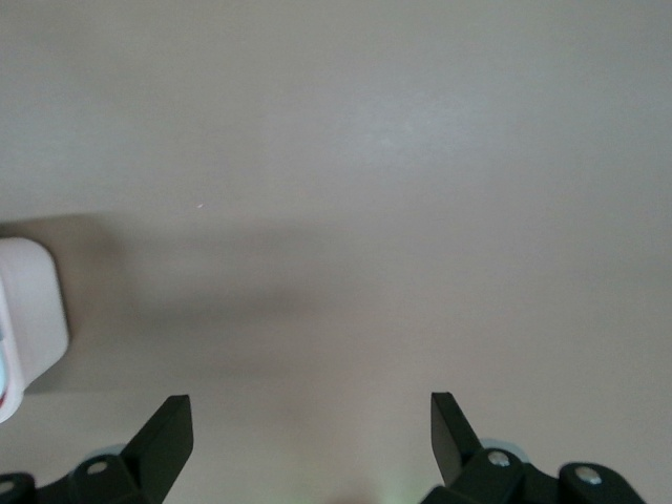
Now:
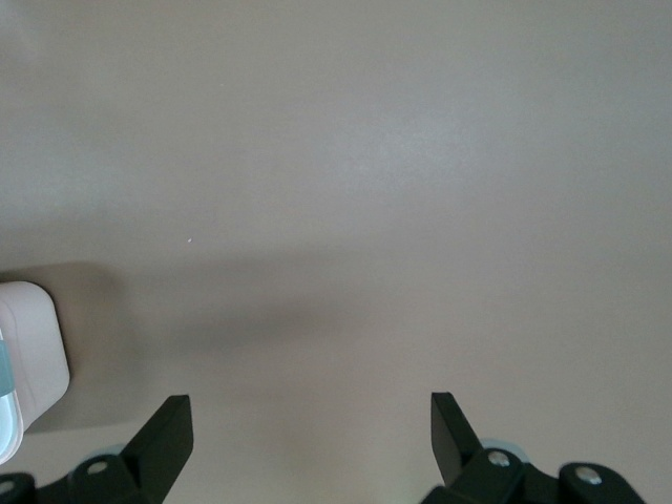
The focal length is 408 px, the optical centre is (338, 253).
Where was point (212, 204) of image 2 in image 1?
[225, 169]
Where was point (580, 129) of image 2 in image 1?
[613, 117]
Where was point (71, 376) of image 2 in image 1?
[71, 337]
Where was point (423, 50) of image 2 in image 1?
[459, 21]
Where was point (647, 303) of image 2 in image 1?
[659, 300]
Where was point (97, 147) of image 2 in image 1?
[105, 100]
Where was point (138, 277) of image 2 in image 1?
[143, 241]
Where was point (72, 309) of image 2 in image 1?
[73, 269]
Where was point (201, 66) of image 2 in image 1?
[221, 20]
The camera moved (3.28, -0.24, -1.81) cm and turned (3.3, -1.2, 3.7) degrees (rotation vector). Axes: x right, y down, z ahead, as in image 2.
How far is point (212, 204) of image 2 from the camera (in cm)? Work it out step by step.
In image 1: (225, 169)
Lens distortion: small
With the camera's turn undone = (225, 169) rotated by (-3.3, 1.2, -3.7) degrees = (231, 201)
Shift in x = 231 - 212 = 19 px
Pixels from centre = 231 - 338 = -107 px
Depth = (focal length * move right - pixels from centre * move ahead) / shift = (408 * 3.28 - (-107) * (-1.81)) / 19 = (1338.24 - 193.67) / 19 = 1144.57 / 19 = 60.2 cm
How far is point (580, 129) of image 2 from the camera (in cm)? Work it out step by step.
In image 1: (613, 117)
Lens distortion: small
With the camera's turn undone = (613, 117) rotated by (-3.3, 1.2, -3.7) degrees = (612, 123)
Shift in x = 612 - 580 = 32 px
Pixels from centre = 612 - 338 = 274 px
Depth = (focal length * move right - pixels from centre * move ahead) / shift = (408 * 3.28 - 274 * (-1.81)) / 32 = (1338.24 - (-495.94)) / 32 = 1834.18 / 32 = 57.3 cm
